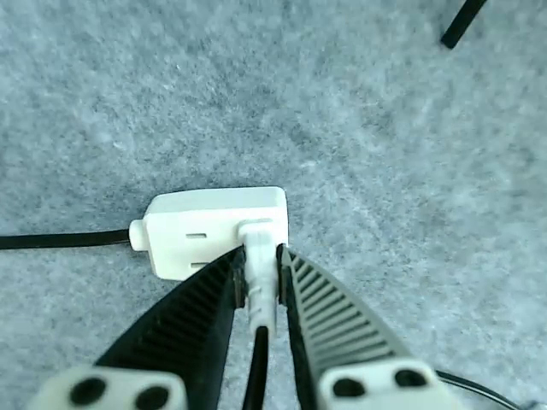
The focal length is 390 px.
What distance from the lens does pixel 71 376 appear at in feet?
0.23

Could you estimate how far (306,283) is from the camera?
0.11 m

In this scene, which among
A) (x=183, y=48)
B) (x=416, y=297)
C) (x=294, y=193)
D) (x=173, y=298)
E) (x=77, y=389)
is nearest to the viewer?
(x=77, y=389)

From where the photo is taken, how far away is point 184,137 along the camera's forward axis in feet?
0.45

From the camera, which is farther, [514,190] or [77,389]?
[514,190]

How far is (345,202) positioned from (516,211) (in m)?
0.07

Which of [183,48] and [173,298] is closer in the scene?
[173,298]

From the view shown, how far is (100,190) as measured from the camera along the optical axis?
14.3 cm

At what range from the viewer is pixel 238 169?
143 millimetres

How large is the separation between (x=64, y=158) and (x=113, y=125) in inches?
0.88

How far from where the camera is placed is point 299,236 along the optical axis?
0.16 meters

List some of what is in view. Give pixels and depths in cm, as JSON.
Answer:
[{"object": "plug", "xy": [257, 287], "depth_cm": 12.0}, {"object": "outlet socket", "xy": [201, 224], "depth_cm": 13.5}]

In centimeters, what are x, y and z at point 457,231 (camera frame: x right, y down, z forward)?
(7.6, 1.1, 16.0)

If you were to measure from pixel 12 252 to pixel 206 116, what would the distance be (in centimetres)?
9.5

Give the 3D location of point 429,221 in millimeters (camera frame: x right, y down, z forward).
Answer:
(63, 7, 157)

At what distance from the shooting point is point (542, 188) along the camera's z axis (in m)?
0.15

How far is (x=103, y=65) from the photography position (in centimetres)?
12.5

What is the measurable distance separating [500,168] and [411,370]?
106mm
